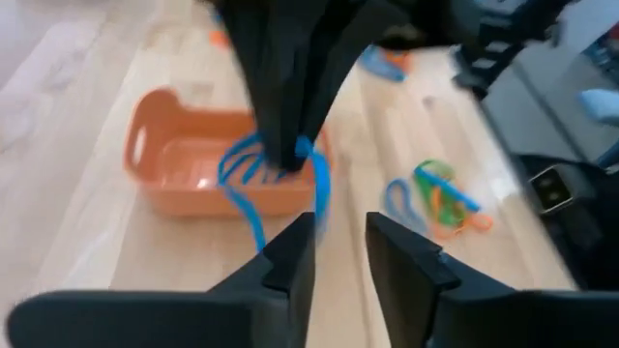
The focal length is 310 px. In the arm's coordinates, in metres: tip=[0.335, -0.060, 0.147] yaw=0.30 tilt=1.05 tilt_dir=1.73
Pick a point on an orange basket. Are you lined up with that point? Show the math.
Orange basket: pixel (198, 159)
Spot straight below the gripper: (276, 334)
Error right in the picture ≈ -0.086 m
Error up in the picture ≈ 0.143 m
Picture right, in the arm's axes = (cos(yaw), sin(yaw)) = (cos(0.30), sin(0.30)) = (0.955, 0.296)
Picture up, in the arm's axes = (-sin(yaw), cos(yaw)) = (-0.296, 0.955)
Move = error right × picture right + error up × picture up = -0.086 × (0.955, 0.296) + 0.143 × (-0.296, 0.955) = (-0.124, 0.111) m
Goal = tip + move = (0.335, -0.060) + (-0.124, 0.111) = (0.211, 0.051) m
Length of the move = √((-0.124)² + 0.111²) = 0.166 m
Lined up (within 0.02 m)? 0.166 ≥ 0.02, so no
